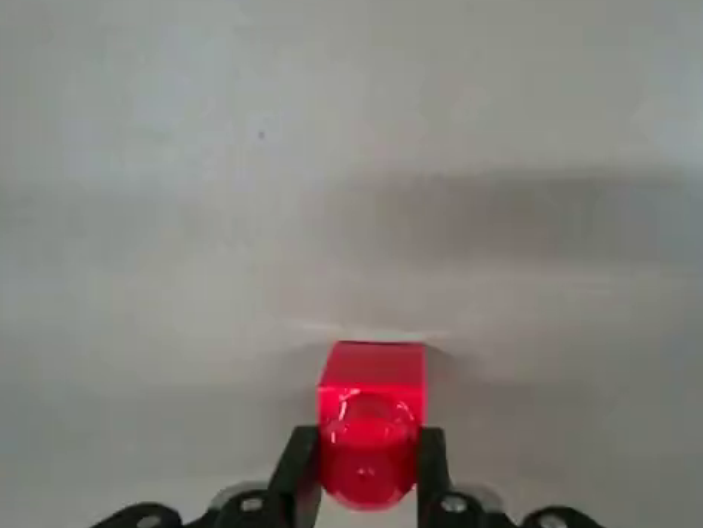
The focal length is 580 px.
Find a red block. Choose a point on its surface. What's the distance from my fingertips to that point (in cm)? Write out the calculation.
Where the fingertips would meet: at (370, 458), depth ≈ 15.6 cm
Red block: at (370, 380), depth ≈ 16.0 cm
Ahead = object depth − fingertip depth = 16.0 − 15.6 = 0.4 cm
Right of the fingertips ≈ 0.0 cm
Down from the fingertips ≈ -2.1 cm
Total distance = √(ahead² + right² + down²) = √(0.4² + 0.0² + (-2.1)²) = 2.1 cm
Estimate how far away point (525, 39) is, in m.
0.175
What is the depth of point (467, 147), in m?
0.181
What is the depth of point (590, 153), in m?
0.180
